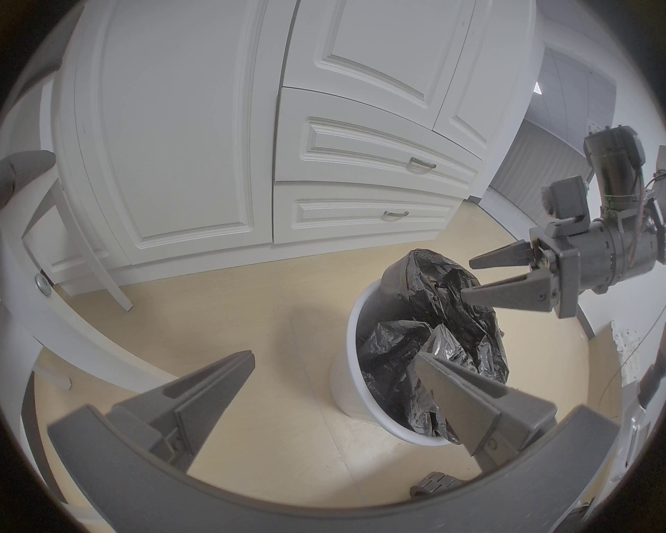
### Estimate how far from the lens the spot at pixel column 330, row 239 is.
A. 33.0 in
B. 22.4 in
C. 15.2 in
B

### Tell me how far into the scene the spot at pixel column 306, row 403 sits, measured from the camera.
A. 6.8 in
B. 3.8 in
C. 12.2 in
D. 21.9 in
C

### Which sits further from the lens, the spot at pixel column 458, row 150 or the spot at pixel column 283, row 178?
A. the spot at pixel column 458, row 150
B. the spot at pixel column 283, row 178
A

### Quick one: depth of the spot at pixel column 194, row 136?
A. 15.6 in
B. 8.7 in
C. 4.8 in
B

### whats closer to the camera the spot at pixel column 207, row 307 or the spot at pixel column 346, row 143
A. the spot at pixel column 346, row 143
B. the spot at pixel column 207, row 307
A

